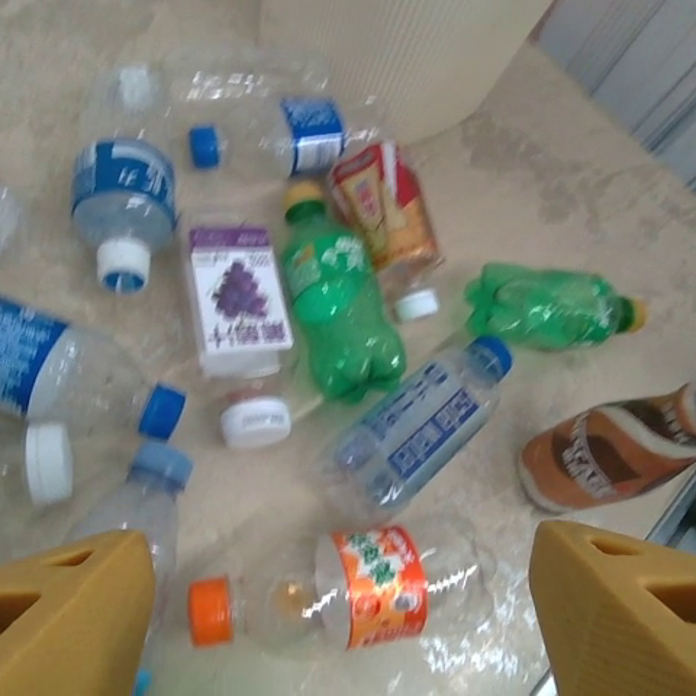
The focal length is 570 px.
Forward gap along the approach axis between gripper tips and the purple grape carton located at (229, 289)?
263 millimeters.
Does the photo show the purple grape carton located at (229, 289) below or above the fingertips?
Above.
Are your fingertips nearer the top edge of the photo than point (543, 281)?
No.
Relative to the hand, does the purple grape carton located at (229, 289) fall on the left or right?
Left.
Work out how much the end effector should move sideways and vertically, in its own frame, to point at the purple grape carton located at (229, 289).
Left: 67 millimeters / down: 52 millimeters.
